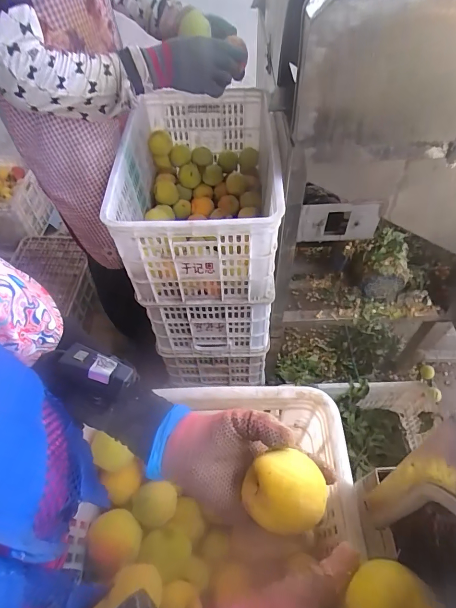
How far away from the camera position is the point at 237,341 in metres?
1.048

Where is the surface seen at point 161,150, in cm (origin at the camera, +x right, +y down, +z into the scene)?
(-19.1, -44.1, 105.0)

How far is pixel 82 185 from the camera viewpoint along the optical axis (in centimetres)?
81.4

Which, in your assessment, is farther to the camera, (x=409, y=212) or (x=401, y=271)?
(x=401, y=271)

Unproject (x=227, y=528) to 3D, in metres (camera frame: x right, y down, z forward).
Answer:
(-0.001, 0.336, 0.547)

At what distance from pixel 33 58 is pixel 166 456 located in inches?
24.14

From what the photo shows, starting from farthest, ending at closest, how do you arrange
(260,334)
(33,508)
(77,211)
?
(260,334), (77,211), (33,508)

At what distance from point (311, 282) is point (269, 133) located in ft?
1.809

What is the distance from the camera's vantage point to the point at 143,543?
1.602 feet

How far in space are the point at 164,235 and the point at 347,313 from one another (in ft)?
2.306

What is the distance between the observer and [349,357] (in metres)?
1.559

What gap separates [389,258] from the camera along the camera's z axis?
3.512 feet

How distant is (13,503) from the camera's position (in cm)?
22.7

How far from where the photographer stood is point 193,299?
34.67 inches

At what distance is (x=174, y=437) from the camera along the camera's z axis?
0.349 meters

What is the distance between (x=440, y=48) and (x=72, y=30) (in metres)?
0.684

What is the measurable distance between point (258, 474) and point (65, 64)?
0.665m

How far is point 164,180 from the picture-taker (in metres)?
1.034

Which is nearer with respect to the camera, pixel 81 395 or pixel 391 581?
pixel 391 581

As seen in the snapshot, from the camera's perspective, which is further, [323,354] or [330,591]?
[323,354]

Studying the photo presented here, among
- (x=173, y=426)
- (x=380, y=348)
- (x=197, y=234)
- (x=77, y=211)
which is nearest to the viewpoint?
(x=173, y=426)

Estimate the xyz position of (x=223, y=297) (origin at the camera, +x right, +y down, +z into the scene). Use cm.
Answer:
(-1.0, -1.7, 87.3)

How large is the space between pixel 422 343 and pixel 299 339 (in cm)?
47.6
